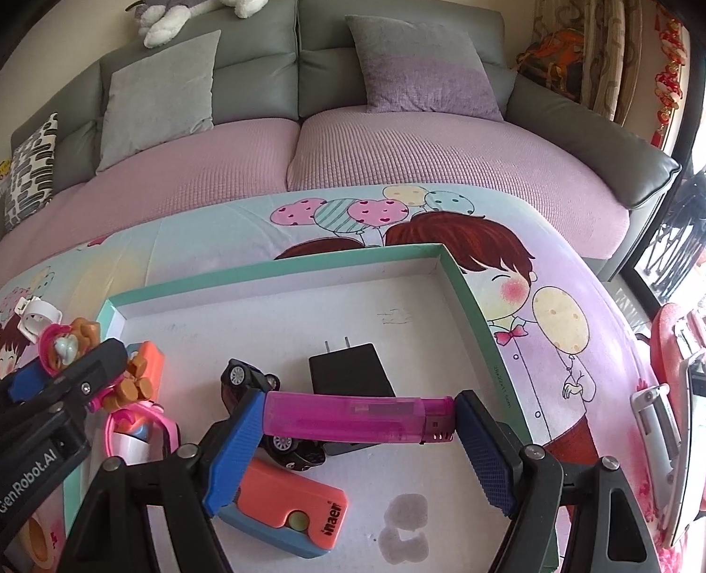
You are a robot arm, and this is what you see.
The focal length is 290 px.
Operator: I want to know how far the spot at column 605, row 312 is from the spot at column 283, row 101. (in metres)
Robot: About 0.922m.
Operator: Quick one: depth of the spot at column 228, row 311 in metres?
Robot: About 0.209m.
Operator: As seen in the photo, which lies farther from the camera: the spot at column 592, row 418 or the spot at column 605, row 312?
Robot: The spot at column 605, row 312, it's more distant.
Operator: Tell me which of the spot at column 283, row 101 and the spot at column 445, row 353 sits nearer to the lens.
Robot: The spot at column 445, row 353 is the nearer one.
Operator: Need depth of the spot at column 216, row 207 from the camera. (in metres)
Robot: It's about 0.330m away.
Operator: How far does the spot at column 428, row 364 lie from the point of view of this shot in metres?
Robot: Around 0.177m.
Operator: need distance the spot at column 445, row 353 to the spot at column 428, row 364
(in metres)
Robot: Roughly 0.015m.
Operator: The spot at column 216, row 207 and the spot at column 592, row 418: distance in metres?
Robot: About 0.434m, straight-line.
